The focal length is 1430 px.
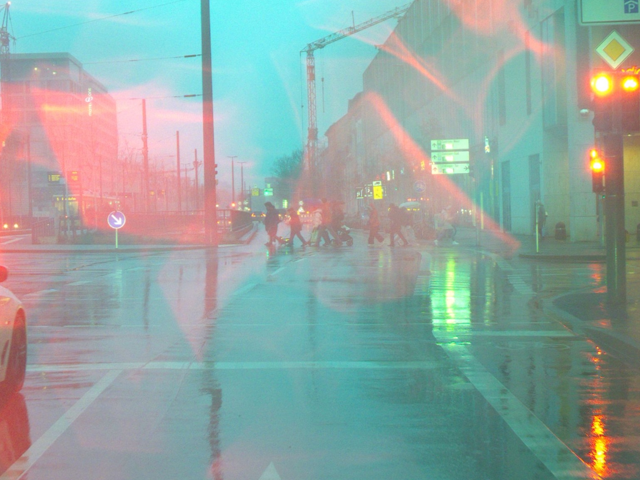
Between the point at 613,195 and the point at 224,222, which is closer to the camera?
the point at 224,222

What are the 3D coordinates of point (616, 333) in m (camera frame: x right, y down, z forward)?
(3.37, 1.06, 16.21)

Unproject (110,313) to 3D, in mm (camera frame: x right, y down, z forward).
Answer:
(-7211, 2521, 49268)

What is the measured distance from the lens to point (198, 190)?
49682mm

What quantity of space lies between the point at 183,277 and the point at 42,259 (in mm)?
4879

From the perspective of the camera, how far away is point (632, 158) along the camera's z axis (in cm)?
6053

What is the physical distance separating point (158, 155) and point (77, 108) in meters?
3.17

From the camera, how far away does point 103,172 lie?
49.2 metres

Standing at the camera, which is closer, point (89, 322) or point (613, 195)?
point (89, 322)

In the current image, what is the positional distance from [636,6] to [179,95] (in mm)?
30845

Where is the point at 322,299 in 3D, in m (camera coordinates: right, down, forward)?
(0.14, 2.75, 66.86)

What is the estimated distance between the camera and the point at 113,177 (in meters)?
49.3

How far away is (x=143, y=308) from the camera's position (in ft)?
162

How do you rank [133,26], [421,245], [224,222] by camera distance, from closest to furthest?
[133,26]
[224,222]
[421,245]

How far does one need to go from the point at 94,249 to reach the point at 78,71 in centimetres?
610

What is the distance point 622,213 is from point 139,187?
72.5 feet

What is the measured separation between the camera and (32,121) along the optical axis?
48.7 metres

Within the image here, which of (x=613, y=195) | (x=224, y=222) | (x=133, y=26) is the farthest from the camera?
(x=613, y=195)

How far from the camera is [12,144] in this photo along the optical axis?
4855 centimetres

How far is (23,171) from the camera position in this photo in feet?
160

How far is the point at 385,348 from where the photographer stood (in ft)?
219

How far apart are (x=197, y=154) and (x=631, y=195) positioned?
2073cm
